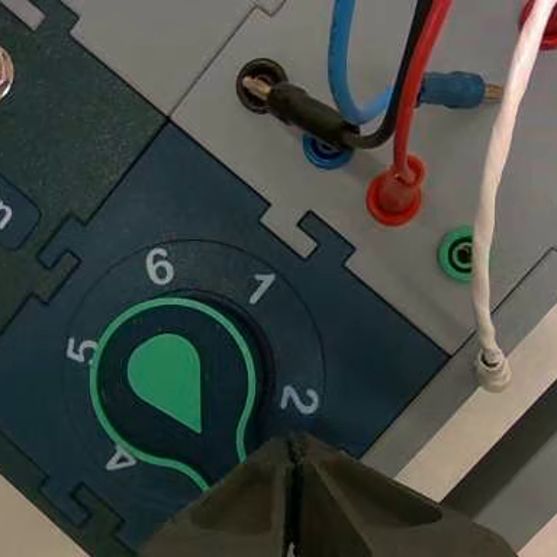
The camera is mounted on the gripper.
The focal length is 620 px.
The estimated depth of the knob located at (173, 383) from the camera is 15.1 centimetres.
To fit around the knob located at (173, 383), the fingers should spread 4.1 centimetres.
